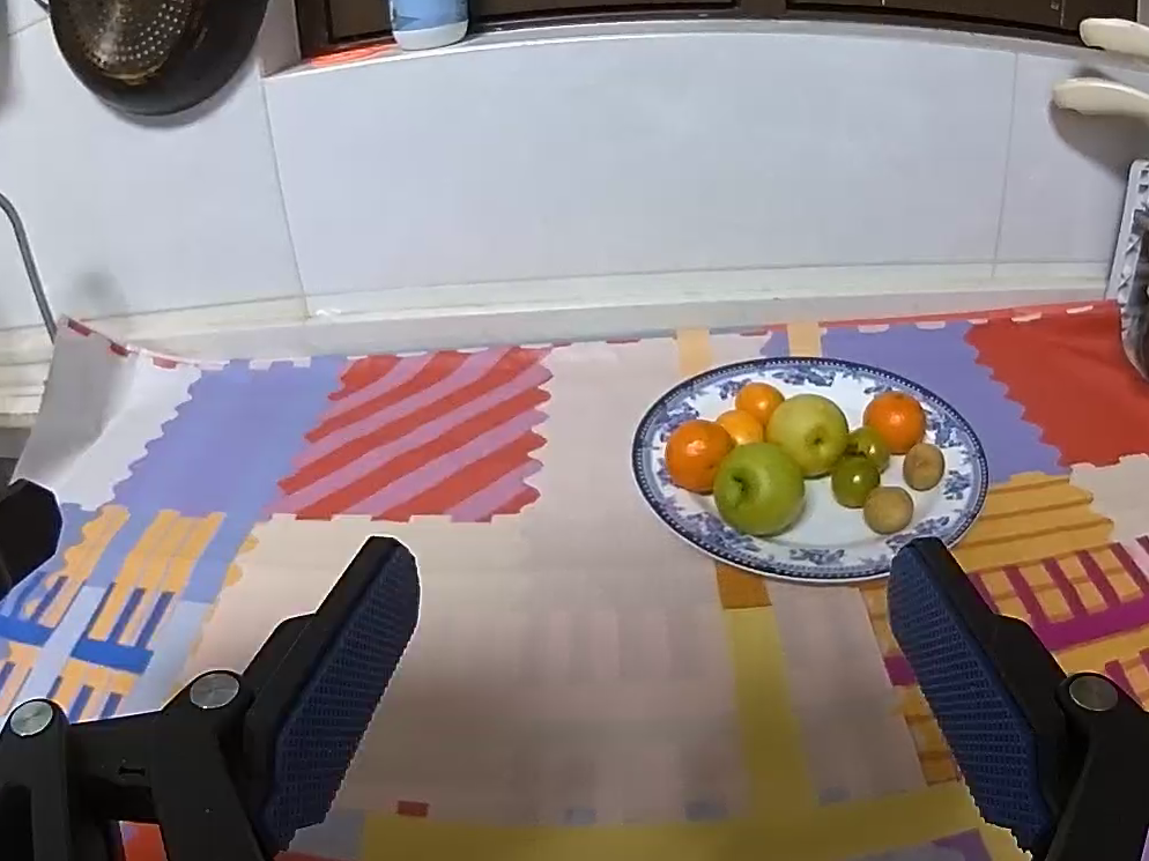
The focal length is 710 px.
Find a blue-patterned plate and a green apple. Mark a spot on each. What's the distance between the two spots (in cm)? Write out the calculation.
Blue-patterned plate: pixel (831, 543), depth ≈ 36.5 cm
Green apple: pixel (755, 487), depth ≈ 36.4 cm
Gap in the image plane ≈ 5.4 cm
Depth gap = 36.5 − 36.4 = 0.1 cm
Straight-line distance = √(gap in the image plane² + depth gap²) = √(5.4² + 0.1²) = 5.4 cm
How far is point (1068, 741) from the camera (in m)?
0.06
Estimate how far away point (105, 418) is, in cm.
49.0
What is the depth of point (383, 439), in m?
0.47
